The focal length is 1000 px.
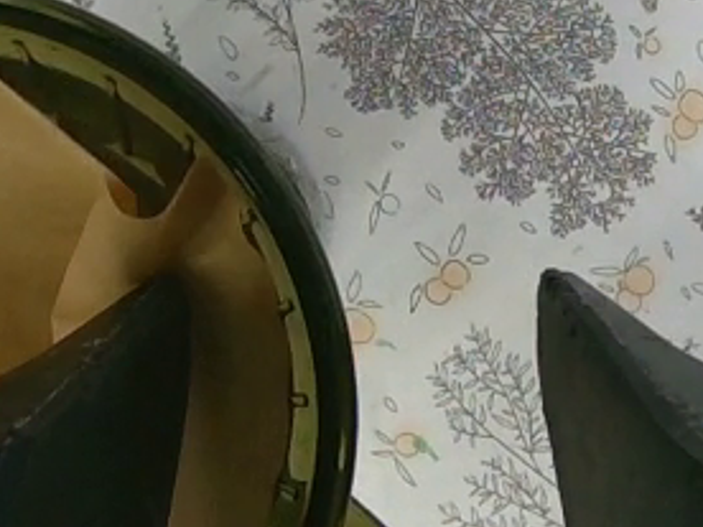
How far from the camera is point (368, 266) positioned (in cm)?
32.9

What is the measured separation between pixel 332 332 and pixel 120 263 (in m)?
0.034

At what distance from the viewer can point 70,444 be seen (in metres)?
0.095

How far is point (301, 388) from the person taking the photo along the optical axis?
0.428ft

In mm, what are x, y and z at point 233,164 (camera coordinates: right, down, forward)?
(-15, -13, 125)

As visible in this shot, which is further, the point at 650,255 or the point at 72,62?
the point at 650,255

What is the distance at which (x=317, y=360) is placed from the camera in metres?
0.128

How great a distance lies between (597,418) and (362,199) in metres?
0.216

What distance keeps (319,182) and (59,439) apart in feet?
0.781

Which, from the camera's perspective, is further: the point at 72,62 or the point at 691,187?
the point at 691,187

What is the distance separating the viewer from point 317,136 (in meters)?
0.324

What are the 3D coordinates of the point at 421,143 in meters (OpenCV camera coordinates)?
(0.023, -0.039, 0.324)

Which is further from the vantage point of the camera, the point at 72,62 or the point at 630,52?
the point at 630,52

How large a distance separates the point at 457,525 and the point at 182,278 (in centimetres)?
22.5

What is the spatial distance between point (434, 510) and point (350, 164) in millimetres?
118

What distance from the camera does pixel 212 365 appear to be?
0.141 metres

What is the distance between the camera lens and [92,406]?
0.102 m

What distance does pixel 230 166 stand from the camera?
0.410ft

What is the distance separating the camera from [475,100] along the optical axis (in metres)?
0.322

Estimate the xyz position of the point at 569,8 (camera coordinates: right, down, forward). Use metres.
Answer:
(0.071, -0.083, 0.318)
